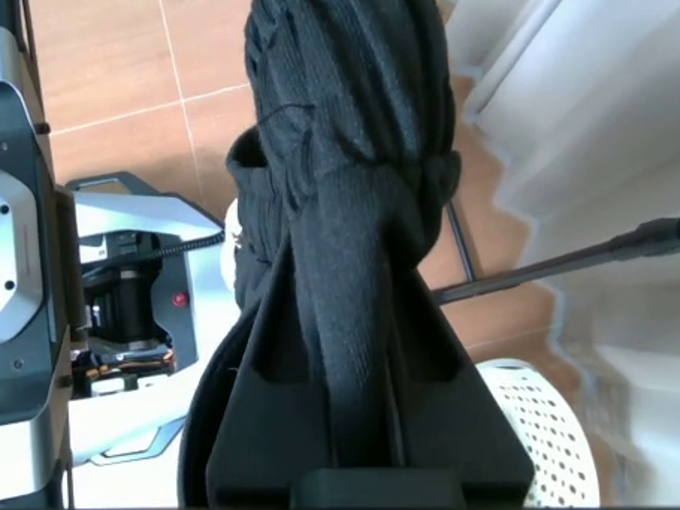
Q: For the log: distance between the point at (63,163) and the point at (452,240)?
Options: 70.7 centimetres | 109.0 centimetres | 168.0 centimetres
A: 109.0 centimetres
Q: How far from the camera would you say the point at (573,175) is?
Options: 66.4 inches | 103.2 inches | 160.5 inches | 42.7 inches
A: 42.7 inches
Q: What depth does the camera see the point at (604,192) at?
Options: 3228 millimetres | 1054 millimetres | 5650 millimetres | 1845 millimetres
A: 1054 millimetres
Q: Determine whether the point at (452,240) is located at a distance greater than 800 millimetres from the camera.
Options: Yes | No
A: Yes
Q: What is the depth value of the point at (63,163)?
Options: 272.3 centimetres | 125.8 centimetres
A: 125.8 centimetres
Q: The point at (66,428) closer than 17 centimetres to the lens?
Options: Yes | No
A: No
